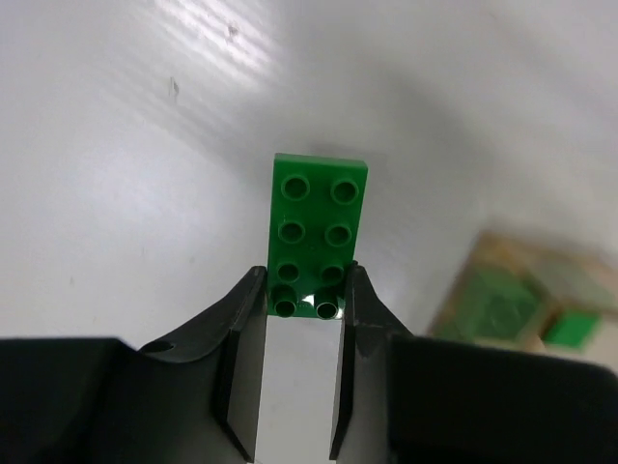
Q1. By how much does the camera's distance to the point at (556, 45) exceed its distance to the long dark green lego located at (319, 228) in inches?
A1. 0.8

